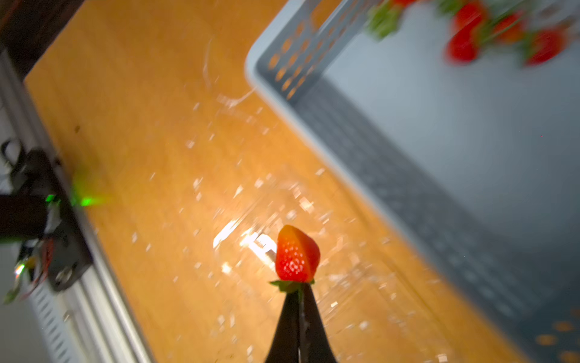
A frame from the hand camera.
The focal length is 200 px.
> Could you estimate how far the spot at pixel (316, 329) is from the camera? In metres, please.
It's about 0.06 metres away.
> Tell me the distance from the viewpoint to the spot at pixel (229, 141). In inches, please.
The spot at pixel (229, 141) sits about 10 inches away.
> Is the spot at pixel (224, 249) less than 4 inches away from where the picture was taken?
No.
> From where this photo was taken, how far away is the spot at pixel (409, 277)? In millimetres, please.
It's 187 millimetres away.
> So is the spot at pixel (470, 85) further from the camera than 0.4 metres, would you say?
No.
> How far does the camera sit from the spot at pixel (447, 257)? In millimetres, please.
I'd estimate 180 millimetres.
